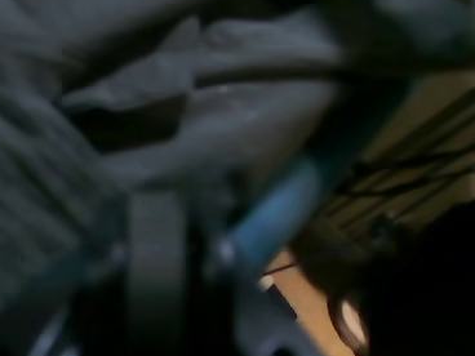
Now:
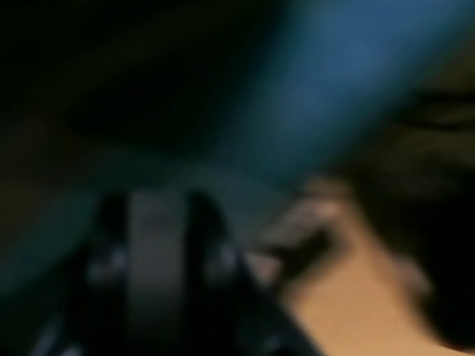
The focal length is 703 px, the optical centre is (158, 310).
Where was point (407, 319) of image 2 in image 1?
out of view
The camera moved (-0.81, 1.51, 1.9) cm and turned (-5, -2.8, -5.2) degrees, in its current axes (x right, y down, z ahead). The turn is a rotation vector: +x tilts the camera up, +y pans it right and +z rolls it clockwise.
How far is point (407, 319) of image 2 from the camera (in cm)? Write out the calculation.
Same point in image 1: out of view, so can't triangulate
Depth ≈ 113.1 cm
